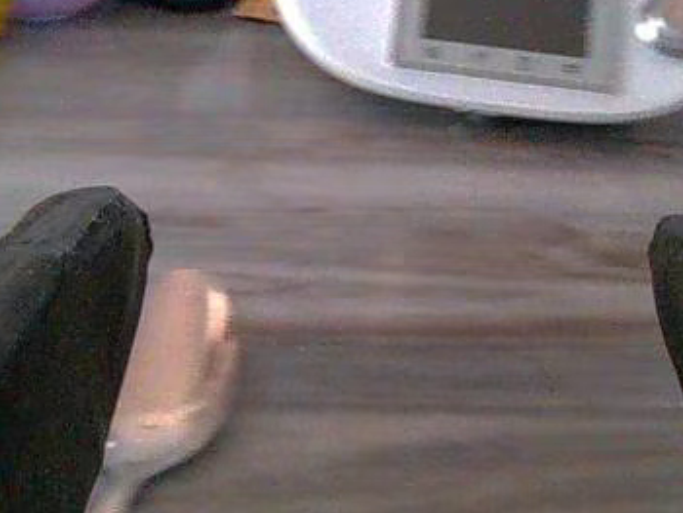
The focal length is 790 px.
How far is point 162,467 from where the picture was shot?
200 mm

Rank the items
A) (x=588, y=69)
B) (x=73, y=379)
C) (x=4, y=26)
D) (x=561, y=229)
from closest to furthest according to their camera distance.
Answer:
1. (x=73, y=379)
2. (x=561, y=229)
3. (x=588, y=69)
4. (x=4, y=26)

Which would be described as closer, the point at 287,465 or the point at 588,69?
the point at 287,465

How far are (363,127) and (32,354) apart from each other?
1.161 feet

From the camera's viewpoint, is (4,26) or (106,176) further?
(4,26)

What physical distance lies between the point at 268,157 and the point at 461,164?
9.4cm

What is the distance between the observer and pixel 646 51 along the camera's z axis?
40.1cm

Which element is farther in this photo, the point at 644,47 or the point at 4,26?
the point at 4,26

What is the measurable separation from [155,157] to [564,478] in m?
0.227

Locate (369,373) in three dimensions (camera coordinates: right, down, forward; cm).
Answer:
(0.8, 3.5, 24.0)

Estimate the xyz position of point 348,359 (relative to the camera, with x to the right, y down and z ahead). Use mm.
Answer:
(2, 31, 245)

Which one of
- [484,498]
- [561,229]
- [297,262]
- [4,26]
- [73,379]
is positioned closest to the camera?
[73,379]

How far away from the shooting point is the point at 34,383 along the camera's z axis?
6.8cm

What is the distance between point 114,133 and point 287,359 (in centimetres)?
18.4

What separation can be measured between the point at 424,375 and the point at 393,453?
0.035 metres

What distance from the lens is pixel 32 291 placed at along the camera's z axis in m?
0.071

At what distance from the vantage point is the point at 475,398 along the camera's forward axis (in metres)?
0.235

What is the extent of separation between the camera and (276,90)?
44.4 centimetres

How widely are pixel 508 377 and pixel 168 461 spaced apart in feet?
0.346

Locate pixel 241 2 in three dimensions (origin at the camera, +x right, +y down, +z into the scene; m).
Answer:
(-0.076, -0.191, 0.578)

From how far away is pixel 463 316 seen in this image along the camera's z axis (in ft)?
0.888

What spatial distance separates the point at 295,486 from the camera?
20.1 centimetres

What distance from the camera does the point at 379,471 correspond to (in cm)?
20.8
